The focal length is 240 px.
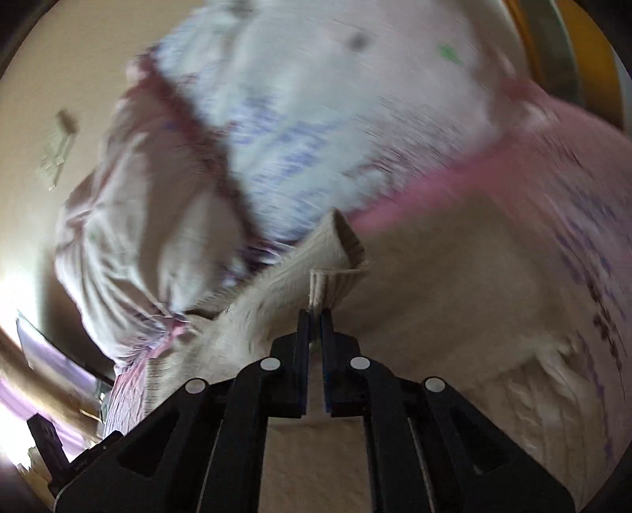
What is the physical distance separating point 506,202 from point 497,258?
2.59 inches

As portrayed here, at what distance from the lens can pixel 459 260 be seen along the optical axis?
0.169m

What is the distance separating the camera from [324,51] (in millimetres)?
164

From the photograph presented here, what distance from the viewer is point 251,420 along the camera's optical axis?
0.053 meters

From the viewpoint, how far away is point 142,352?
1.263ft

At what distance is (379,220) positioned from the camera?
0.249 meters

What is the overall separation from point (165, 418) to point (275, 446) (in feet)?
0.455

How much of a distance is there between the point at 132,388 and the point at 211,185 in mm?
452

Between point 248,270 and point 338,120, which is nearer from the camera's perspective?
point 338,120

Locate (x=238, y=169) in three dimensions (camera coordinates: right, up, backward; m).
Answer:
(-0.087, 0.101, -0.254)

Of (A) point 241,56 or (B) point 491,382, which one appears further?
(A) point 241,56

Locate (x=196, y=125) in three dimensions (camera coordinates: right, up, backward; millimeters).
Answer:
(-149, 166, -244)

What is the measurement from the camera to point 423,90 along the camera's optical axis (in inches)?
6.67

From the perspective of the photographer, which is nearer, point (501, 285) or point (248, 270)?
point (501, 285)

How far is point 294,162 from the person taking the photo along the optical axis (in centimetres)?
22.9

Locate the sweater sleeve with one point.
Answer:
(336,284)

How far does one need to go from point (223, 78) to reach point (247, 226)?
0.182 metres

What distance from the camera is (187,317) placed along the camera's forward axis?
0.300 metres
